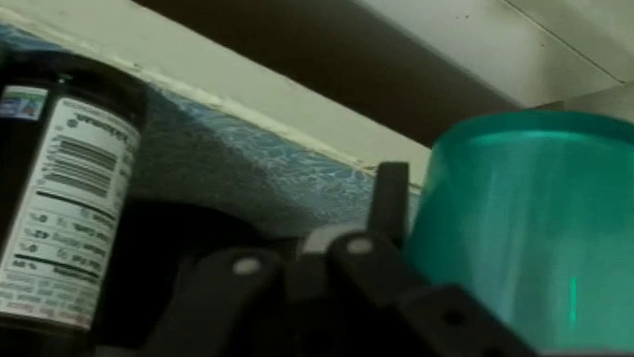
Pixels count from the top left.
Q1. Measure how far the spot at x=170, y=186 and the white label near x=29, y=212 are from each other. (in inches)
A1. 6.3

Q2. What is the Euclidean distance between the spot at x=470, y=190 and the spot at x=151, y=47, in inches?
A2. 4.9

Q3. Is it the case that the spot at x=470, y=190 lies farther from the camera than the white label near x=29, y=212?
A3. No.

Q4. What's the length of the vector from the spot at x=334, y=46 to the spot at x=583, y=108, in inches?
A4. 7.7

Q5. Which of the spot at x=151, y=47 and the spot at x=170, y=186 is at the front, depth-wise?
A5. spot at x=151, y=47

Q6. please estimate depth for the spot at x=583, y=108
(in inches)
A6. 18.4

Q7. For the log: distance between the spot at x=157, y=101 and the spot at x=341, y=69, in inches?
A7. 7.6

